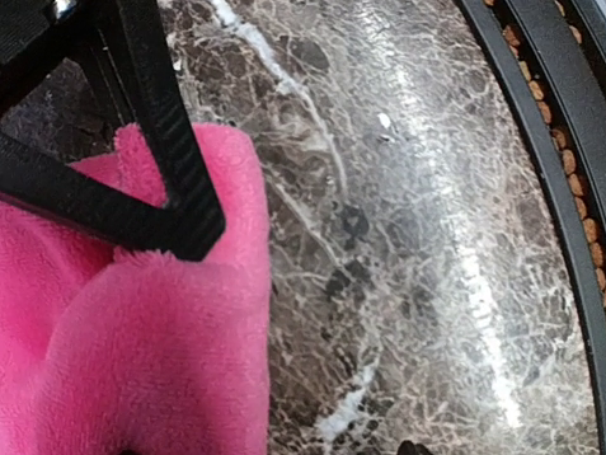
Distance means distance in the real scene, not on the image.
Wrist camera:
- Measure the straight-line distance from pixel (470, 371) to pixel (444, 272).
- Roughly 31 millimeters.
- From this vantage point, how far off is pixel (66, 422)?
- Roughly 77 millimeters.
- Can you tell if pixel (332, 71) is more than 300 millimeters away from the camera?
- No.
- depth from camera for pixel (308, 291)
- Roughly 126 millimeters.
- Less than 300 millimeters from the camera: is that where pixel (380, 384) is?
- Yes.
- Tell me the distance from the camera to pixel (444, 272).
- Roughly 124 millimeters.
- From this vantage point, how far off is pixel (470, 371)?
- Roughly 120 millimeters.
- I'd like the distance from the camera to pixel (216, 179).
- Roughly 105 millimeters.
